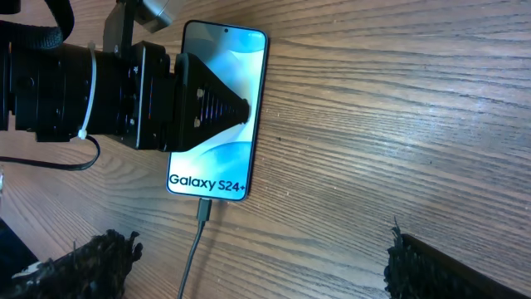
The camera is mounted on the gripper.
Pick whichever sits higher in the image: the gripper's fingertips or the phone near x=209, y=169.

the phone near x=209, y=169

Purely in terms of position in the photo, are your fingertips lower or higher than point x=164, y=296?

higher

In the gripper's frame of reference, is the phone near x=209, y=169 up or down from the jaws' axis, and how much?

down 2 inches

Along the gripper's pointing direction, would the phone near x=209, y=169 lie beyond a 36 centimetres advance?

no

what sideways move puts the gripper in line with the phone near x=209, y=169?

left 2 inches

